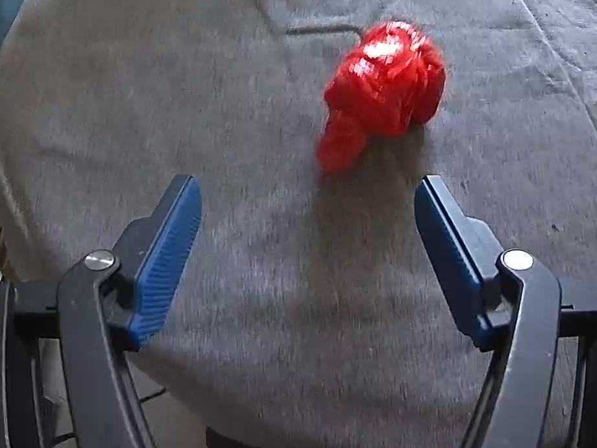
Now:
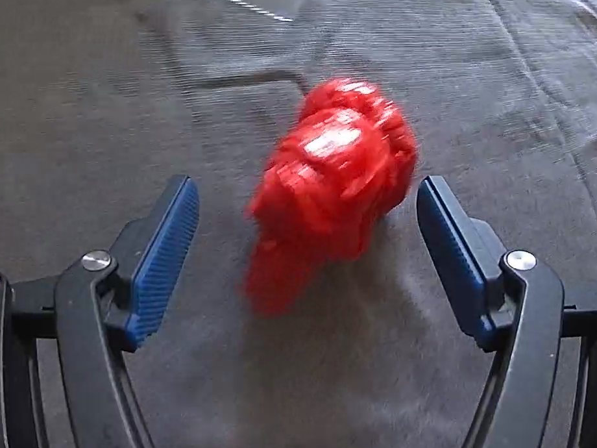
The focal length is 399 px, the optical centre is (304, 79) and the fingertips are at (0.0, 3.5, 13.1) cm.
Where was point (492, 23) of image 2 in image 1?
[515, 2]
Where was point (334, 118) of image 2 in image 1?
[383, 40]
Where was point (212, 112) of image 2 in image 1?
[294, 50]
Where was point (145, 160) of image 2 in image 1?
[243, 80]
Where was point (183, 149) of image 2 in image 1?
[272, 73]
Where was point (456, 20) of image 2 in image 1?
out of view
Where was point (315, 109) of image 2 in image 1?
[371, 38]
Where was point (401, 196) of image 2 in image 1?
[432, 106]
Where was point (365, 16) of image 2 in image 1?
out of view
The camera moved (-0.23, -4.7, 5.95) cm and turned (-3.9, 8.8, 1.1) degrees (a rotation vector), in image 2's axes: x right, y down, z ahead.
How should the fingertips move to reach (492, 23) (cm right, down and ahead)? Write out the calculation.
In image 1: (515, 2)
Lens distortion: too large to triangulate
Estimated depth ≈ 24.4 cm
Right of the camera ≈ 12.6 cm
Down from the camera ≈ -3.7 cm
Offset = (right, down, depth) - fingertips = (12.6, -3.7, 24.4) - (0.0, 3.5, 13.1) = (12.6, -7.2, 11.3) cm
If I closed now, would that point be between the fingertips? no
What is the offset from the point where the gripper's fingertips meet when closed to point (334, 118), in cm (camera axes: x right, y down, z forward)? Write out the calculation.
In image 1: (383, 40)
Lens distortion: small
With the camera's turn undone = (383, 40) rotated by (3.9, -8.8, -1.1) degrees = (320, 12)
Disparity in y = 12 - 118 = -106 px
Pixels from centre = 12 - 79 = -67 px
Depth = (focal length · move down - pixels from centre · move ahead) / disparity = (399 · (-4.7) - (-67) · 5.95) / (-106) = (-1875.3 - (-398.65)) / (-106) = -1476.65 / (-106) = 13.9 cm
Right of the camera = (x - centre x) · depth / focal length = (334 - 304) · 13.9 / 399 = 1.0 cm
Down from the camera = (y - centre y) · depth / focal length = (118 - 79) · 13.9 / 399 = 1.4 cm
Offset = (right, down, depth) - fingertips = (1.0, 1.4, 13.9) - (0.0, 3.5, 13.1) = (1.0, -2.1, 0.8) cm
If I closed now, would that point be between the fingertips? maybe
